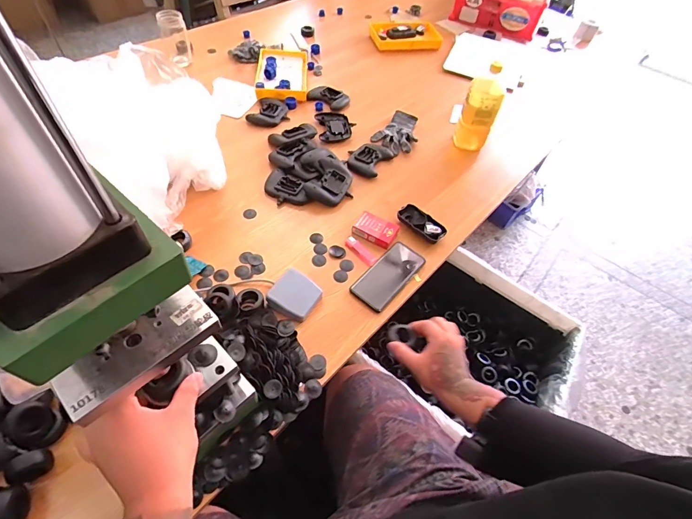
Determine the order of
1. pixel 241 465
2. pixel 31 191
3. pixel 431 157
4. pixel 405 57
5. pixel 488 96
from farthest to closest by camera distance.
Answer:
pixel 405 57
pixel 431 157
pixel 488 96
pixel 241 465
pixel 31 191

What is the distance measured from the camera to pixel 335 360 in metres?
0.63

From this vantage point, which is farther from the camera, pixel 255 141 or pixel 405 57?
pixel 405 57

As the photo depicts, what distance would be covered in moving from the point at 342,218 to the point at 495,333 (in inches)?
27.58

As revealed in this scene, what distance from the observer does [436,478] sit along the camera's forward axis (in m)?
0.58

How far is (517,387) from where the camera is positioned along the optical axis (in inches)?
40.93

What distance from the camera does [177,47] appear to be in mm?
1192

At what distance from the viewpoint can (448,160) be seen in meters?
1.07

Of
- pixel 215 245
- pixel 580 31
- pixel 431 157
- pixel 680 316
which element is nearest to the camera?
pixel 215 245

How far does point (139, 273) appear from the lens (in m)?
0.26

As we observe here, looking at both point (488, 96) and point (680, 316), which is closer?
point (488, 96)

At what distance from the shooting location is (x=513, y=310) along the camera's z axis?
1.19m

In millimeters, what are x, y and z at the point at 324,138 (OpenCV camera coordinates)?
(-58, -323, 1005)

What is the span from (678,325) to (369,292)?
4.456 feet

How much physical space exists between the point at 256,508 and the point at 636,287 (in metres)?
1.72

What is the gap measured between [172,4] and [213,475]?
8.498ft

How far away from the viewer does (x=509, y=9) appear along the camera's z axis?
4.897 ft

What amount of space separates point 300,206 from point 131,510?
2.051 ft

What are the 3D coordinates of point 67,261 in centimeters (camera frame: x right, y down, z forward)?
(-16.8, 0.1, 22.6)

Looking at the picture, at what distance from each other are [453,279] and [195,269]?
0.86 meters

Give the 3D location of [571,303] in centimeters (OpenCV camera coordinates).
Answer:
(96.2, 18.8, 159.8)

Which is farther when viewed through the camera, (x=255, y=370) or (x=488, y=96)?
(x=488, y=96)

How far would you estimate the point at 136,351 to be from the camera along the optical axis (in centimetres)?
34.7
